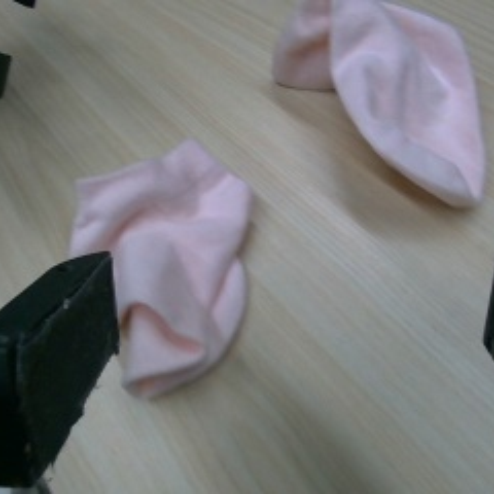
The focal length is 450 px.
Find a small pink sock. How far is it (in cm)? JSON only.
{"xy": [163, 215], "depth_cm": 19.2}
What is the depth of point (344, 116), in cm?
23.2
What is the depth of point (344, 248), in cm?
19.3
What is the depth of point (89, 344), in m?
0.081
